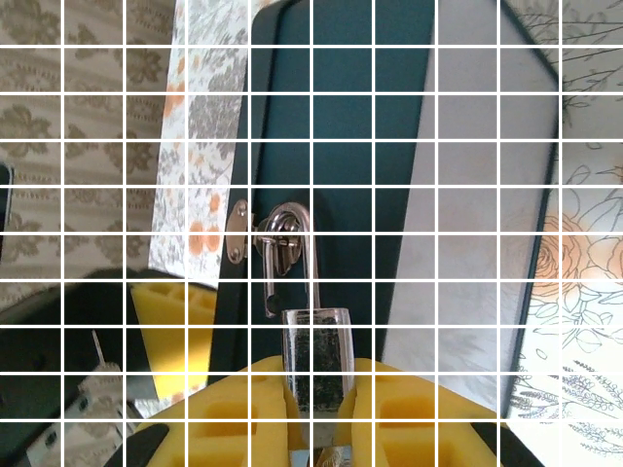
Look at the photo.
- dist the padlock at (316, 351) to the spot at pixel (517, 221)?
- The distance is about 12.4 cm.
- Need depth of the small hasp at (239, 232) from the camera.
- Close to 13.1 cm.
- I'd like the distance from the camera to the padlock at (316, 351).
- Close to 7.6 cm.
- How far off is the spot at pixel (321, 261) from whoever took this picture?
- Around 10.7 cm.
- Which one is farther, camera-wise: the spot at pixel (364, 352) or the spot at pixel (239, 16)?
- That's the spot at pixel (239, 16).
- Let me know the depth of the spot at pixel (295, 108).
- I'd estimate 12.1 cm.
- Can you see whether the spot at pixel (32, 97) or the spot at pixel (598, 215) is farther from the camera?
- The spot at pixel (32, 97), I'd say.
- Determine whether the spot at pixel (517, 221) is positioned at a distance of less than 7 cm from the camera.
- no
